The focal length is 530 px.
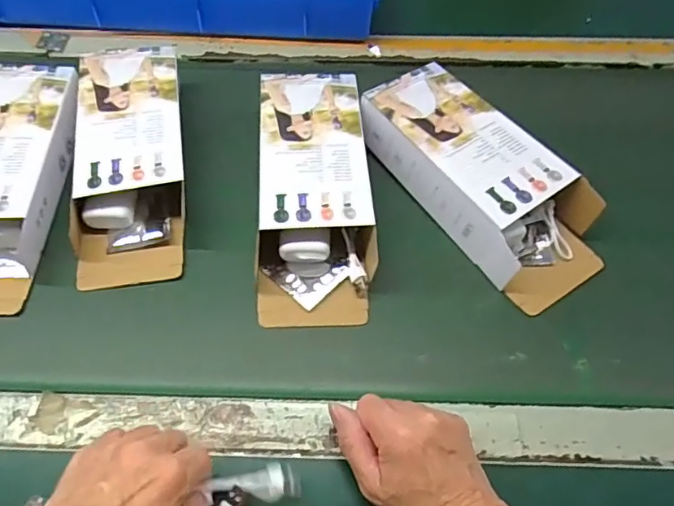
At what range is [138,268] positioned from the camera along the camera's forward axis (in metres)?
0.465

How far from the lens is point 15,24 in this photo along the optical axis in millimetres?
612

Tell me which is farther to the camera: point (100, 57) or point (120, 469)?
point (100, 57)

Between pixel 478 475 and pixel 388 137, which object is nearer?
pixel 478 475

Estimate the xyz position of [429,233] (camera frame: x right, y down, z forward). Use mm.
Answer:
(86, -18, 497)

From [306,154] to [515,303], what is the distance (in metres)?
0.226

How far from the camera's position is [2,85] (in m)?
0.499

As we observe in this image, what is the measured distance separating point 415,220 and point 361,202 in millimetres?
75

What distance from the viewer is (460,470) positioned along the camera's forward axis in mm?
342

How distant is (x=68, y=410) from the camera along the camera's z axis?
39.2 cm

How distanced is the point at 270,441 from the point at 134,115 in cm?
32.5

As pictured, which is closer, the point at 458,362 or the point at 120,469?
the point at 120,469

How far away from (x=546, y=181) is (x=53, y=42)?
583 mm

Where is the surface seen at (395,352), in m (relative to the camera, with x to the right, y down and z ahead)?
(0.047, 0.081, 0.430)

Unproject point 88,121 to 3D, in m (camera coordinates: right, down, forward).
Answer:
(-0.235, -0.124, 0.485)

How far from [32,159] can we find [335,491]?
0.383m

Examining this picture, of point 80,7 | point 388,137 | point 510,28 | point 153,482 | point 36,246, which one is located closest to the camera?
point 153,482

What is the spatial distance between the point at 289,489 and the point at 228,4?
502mm

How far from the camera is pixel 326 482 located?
37.7cm

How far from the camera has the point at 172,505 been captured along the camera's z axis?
0.931ft

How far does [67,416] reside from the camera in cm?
39.0

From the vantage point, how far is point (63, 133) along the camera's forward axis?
49.3cm

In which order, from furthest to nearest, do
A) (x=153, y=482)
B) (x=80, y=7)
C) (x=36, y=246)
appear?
(x=80, y=7) > (x=36, y=246) > (x=153, y=482)
